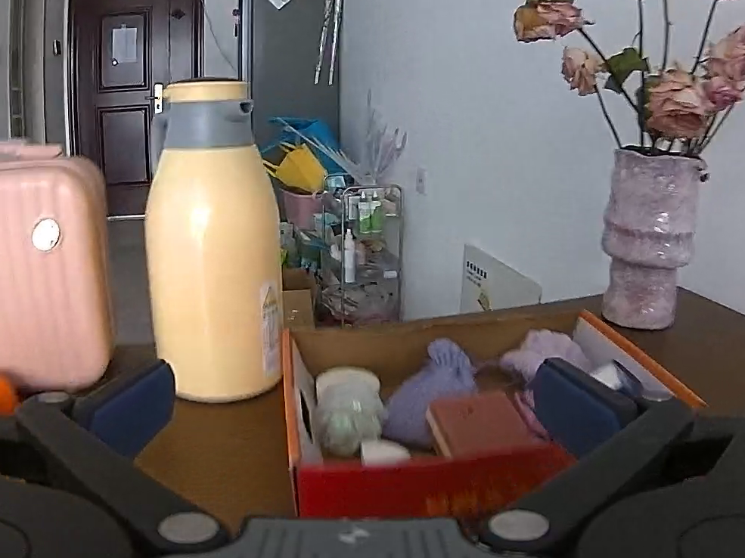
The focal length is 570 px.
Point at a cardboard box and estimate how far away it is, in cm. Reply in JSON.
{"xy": [429, 484], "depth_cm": 35.1}
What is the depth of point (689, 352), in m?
0.626
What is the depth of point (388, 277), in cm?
233.4
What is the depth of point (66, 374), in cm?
51.3
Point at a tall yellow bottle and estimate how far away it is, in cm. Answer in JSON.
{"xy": [210, 207], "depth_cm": 51.4}
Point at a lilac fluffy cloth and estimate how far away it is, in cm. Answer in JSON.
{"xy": [542, 344], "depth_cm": 54.3}
